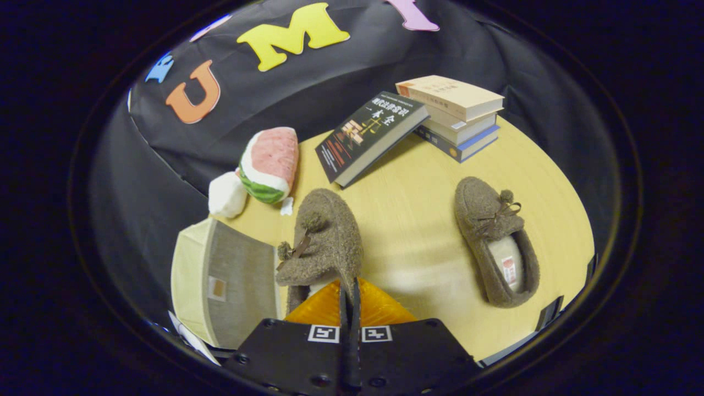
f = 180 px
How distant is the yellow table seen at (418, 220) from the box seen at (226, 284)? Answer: Around 34.5 centimeters, point to point.
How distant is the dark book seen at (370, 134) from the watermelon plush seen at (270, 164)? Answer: Around 24.8 centimeters, point to point.
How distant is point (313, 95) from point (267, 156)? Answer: Around 35.3 centimeters, point to point.
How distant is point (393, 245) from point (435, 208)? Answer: Around 10.8 centimeters, point to point.
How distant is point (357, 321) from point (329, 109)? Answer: Around 70.7 centimeters, point to point.
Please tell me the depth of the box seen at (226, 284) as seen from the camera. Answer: It's about 18.5 centimeters away.
